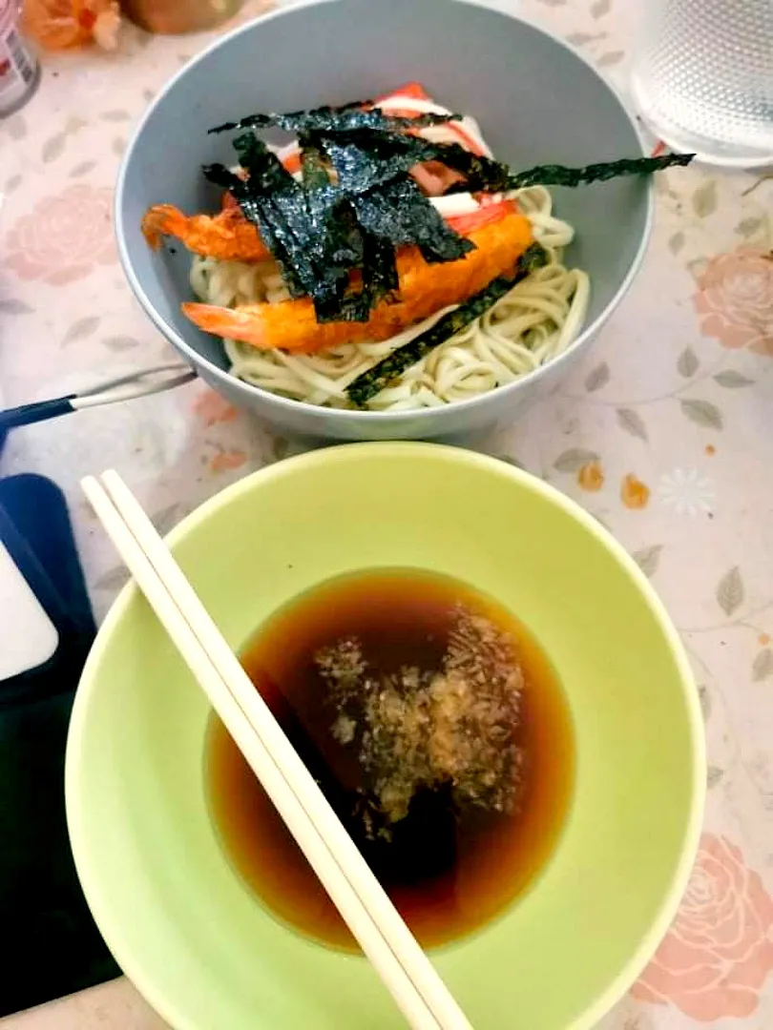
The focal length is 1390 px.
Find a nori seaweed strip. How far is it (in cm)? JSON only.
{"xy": [337, 120], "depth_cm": 44.3}
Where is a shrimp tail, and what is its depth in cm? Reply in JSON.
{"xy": [386, 314], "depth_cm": 43.0}
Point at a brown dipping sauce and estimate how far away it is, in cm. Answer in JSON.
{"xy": [440, 818], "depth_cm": 44.1}
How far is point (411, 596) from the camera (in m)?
0.46
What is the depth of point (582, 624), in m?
0.43
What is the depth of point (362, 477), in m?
0.43
